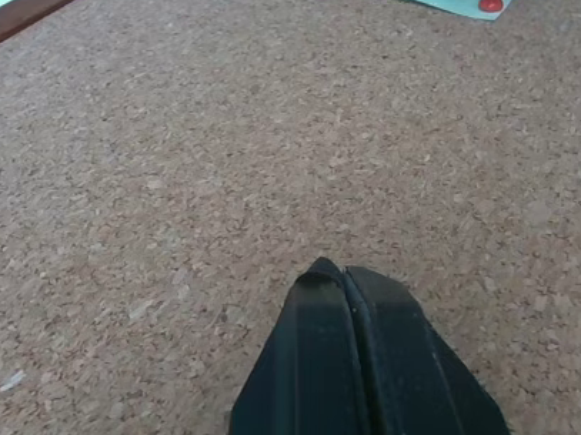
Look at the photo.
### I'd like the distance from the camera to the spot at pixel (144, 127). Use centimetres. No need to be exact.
About 15 cm

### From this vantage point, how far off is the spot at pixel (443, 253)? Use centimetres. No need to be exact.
About 11 cm

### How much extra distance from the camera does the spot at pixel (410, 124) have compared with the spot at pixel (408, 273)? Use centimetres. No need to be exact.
About 3 cm

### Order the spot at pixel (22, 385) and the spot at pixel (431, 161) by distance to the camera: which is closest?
The spot at pixel (22, 385)

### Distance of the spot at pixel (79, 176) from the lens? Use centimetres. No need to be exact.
About 14 cm

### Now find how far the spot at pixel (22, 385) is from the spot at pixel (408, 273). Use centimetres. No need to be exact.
About 8 cm

